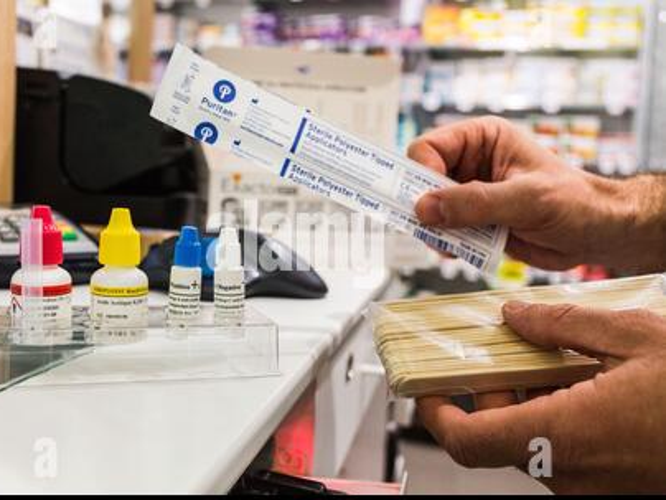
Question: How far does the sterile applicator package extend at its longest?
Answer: 8.9 inches.

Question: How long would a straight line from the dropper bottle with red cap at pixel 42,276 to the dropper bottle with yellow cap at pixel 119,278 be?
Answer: 1.7 inches.

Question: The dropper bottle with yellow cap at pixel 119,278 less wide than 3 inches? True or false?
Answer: True.

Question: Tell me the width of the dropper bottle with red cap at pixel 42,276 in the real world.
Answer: 1.2 inches.

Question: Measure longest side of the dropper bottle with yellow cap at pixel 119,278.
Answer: 2.6 inches.

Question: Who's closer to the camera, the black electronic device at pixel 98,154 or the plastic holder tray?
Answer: The plastic holder tray.

